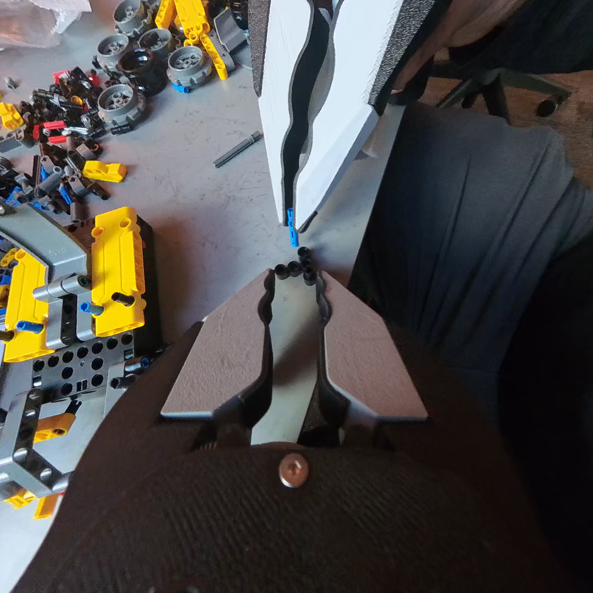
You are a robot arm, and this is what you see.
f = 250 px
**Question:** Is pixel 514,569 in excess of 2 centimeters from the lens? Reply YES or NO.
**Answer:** YES

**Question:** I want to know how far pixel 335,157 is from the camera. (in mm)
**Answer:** Roughly 116 millimeters.

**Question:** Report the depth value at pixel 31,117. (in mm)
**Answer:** 214 millimeters or so.

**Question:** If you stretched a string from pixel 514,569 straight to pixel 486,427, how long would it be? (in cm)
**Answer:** Around 2.7 centimeters.

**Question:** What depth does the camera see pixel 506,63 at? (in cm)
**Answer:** Its depth is about 18.4 centimeters.

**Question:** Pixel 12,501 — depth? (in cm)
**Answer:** Looks like 11.6 centimeters.

